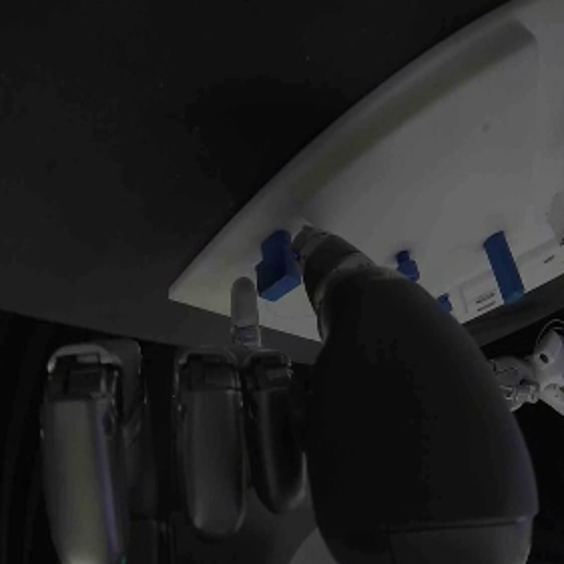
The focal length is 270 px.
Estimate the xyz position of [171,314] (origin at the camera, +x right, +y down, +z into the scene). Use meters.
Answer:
(-0.092, 0.020, 0.214)

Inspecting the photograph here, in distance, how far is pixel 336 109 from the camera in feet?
0.336

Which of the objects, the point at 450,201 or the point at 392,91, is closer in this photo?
the point at 392,91

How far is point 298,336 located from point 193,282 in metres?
0.138

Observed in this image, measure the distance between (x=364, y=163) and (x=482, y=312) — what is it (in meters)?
0.334

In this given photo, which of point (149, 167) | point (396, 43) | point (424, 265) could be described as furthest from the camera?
point (424, 265)

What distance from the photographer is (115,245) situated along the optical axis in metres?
0.143

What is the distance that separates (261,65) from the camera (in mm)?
87

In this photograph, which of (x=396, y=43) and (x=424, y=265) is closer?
(x=396, y=43)

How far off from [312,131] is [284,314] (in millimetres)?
142

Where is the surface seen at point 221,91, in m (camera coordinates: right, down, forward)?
(-0.023, -0.058, 0.092)

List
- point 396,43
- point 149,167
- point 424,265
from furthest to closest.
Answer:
point 424,265, point 149,167, point 396,43

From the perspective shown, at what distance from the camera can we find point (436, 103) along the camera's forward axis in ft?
0.257

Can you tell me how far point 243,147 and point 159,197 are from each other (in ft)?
0.155

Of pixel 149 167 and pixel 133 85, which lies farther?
pixel 149 167

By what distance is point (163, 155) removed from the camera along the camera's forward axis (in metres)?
0.108

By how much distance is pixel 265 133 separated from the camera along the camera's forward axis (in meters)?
0.109

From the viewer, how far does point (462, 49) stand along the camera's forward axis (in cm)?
7.2

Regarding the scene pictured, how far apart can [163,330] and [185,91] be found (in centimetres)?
18.5

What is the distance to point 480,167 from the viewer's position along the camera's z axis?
0.101 metres

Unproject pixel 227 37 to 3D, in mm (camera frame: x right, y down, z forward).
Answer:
(-19, -67, 78)

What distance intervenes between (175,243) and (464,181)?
0.156 metres

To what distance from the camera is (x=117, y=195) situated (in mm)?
118
